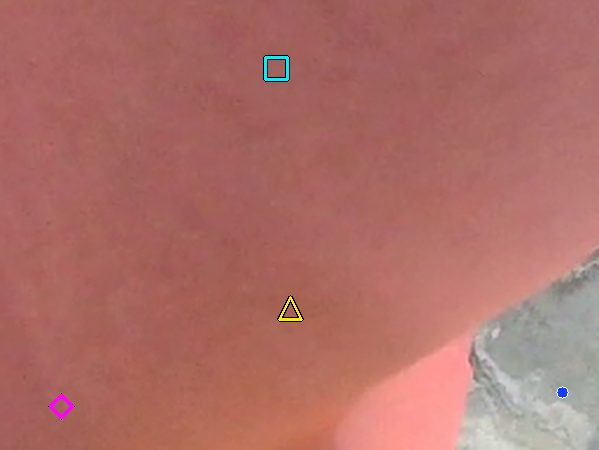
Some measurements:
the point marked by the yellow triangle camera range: 0.074 metres
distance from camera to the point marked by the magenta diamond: 0.066 metres
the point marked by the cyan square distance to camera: 0.063 metres
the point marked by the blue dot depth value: 0.133 metres
